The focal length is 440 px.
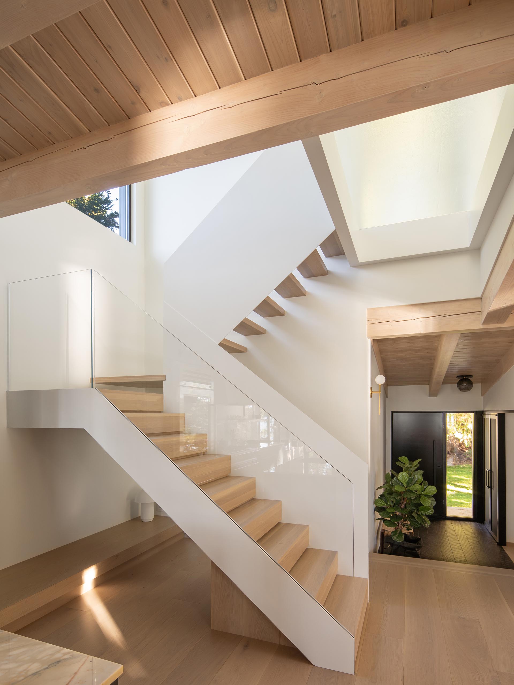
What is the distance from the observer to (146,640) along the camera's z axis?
2754 mm

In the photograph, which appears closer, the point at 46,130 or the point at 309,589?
the point at 46,130

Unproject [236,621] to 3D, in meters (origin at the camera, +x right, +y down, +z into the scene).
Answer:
(-0.13, 1.81, 2.84)

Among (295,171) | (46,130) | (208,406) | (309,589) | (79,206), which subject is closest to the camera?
(46,130)

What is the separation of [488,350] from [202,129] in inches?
197

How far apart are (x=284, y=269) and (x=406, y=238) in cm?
118

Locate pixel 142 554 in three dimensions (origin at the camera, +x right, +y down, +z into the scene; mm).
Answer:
(-1108, 2050, 4230)

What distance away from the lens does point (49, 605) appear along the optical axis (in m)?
3.14

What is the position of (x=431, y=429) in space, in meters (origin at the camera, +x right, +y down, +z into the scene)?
(3.11, 1.55, 7.81)

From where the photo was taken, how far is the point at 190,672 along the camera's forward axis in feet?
7.98

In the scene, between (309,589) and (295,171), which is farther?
(295,171)

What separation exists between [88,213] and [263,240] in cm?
231

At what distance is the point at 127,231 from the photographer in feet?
18.3

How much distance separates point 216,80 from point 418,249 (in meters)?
2.77

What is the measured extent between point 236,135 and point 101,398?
2.24 meters

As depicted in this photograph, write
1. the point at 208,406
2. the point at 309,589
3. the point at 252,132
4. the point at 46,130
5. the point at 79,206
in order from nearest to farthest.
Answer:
1. the point at 252,132
2. the point at 46,130
3. the point at 309,589
4. the point at 208,406
5. the point at 79,206

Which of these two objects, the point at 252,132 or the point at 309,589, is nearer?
the point at 252,132

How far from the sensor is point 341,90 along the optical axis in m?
1.40

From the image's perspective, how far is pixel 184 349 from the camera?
10.6 ft

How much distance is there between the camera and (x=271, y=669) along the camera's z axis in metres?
2.48

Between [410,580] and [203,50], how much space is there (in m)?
4.03

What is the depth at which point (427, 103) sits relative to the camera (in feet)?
4.58

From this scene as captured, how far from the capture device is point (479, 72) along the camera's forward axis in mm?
1261
